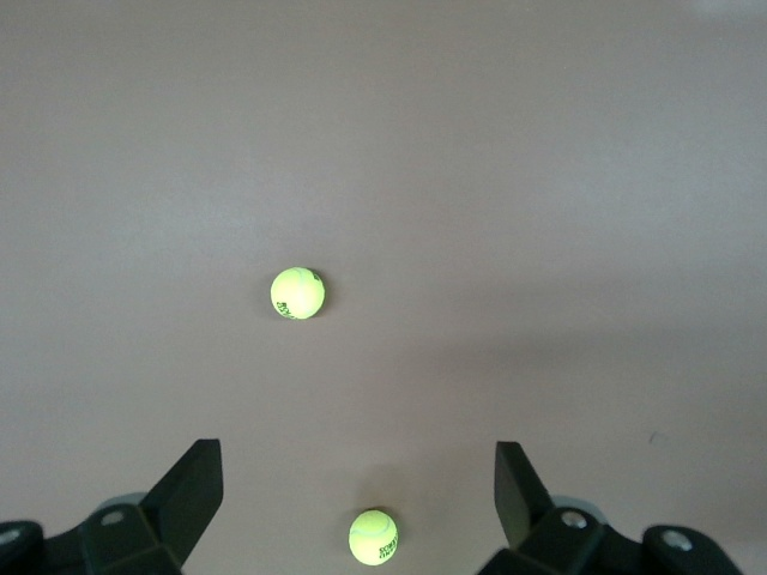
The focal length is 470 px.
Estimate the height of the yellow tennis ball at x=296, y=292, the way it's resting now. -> about 6.1 cm
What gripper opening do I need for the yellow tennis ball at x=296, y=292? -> about 6.6 cm
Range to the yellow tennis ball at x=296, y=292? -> about 58.1 cm
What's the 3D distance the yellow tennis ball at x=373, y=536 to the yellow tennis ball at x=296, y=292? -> about 34.4 cm
